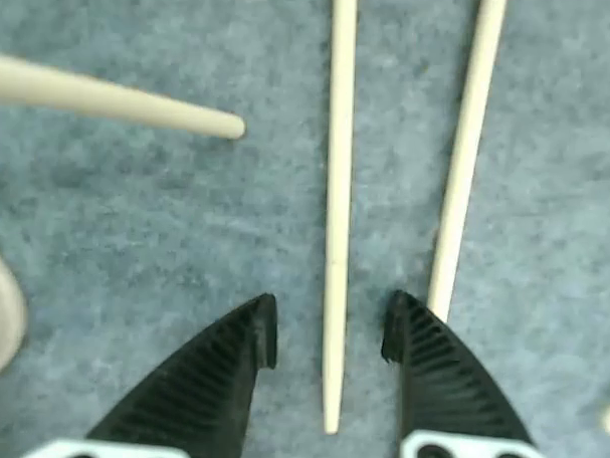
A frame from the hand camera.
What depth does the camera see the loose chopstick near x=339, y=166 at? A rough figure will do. ~12 cm
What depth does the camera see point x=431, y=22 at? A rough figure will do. ~12 cm
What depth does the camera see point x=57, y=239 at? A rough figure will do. ~12 cm
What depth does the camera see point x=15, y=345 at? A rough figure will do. ~12 cm
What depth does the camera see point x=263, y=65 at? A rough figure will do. ~12 cm
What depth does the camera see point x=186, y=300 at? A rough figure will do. ~12 cm
